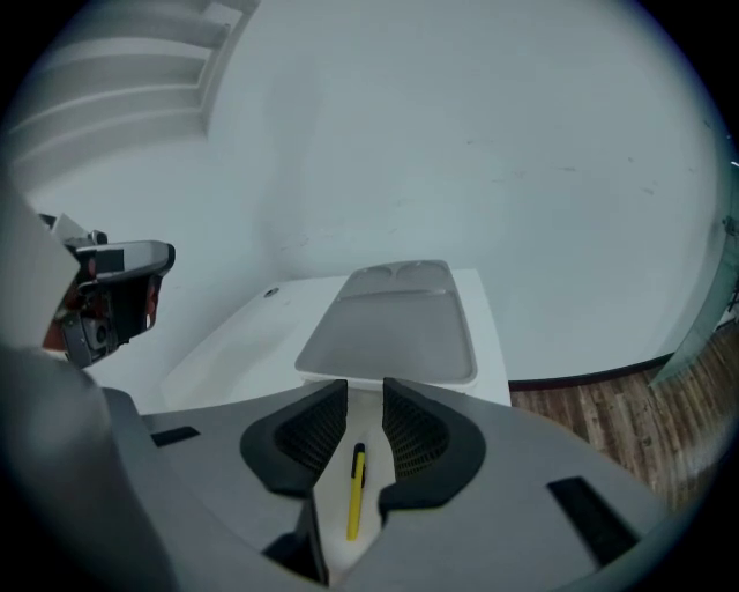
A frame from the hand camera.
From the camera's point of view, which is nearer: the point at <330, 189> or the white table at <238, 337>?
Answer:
The white table at <238, 337>
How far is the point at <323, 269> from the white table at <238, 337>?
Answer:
39.1cm
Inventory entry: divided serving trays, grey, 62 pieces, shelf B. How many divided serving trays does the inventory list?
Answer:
The inventory lists 62 pieces.
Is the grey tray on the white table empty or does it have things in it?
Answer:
Empty
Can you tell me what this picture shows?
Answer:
A gripper with dark ribbed fingers is over a white table holding an empty grey tray and a thin yellow object with a dark end, with a pale wall behind and a wood-look floor to the right.
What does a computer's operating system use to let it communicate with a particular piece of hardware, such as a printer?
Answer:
A device driver
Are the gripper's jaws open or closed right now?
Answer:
Open, slightly apart
